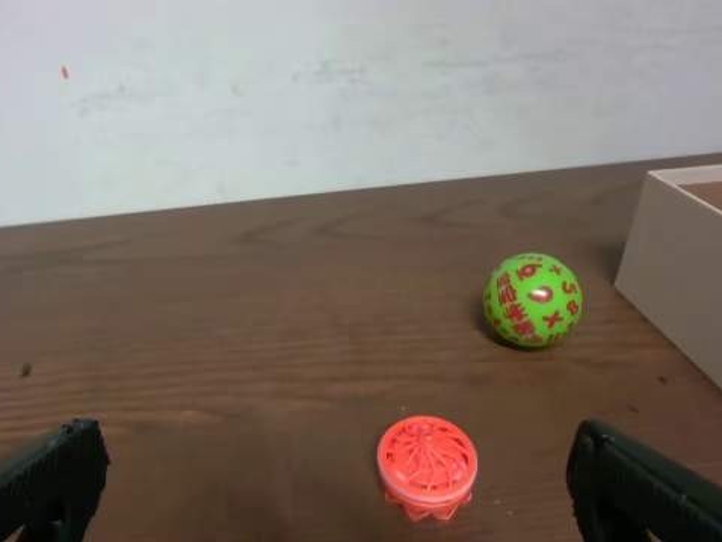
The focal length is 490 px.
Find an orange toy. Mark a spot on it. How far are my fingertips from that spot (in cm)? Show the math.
Where the fingertips would meet: pixel (323, 446), depth ≈ 9.5 cm
Orange toy: pixel (426, 452), depth ≈ 25.9 cm
Forward = object depth - fingertip depth = 25.9 - 9.5 = 16.4 cm
Right of the fingertips ≈ 5.3 cm
Down from the fingertips ≈ 6.1 cm
Straight-line distance = sqrt(forward^2 + right^2 + down^2) = sqrt(16.4^2 + 5.3^2 + 6.1^2) = 18.3 cm
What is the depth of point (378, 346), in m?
0.37
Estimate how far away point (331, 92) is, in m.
0.54
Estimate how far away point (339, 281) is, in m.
0.45
